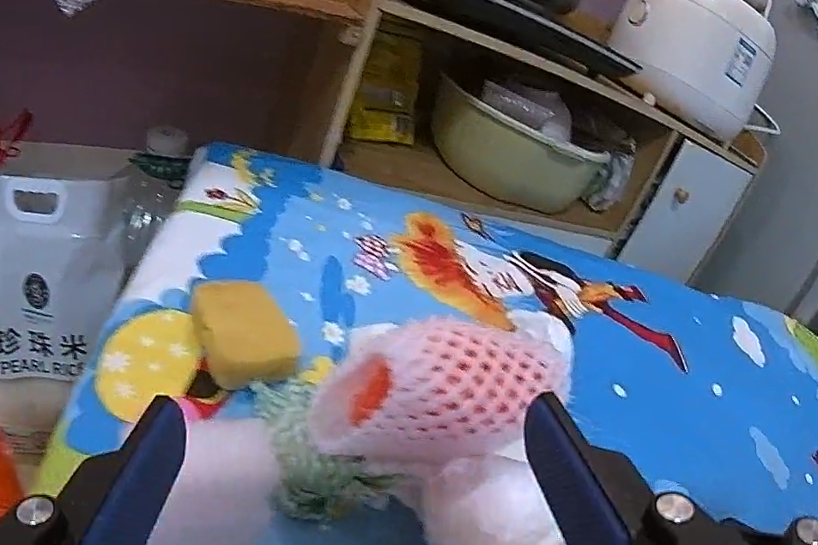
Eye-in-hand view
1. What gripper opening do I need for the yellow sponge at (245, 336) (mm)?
Maybe 53 millimetres.
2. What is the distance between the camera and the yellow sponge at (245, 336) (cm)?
Estimated at 28.6 centimetres.
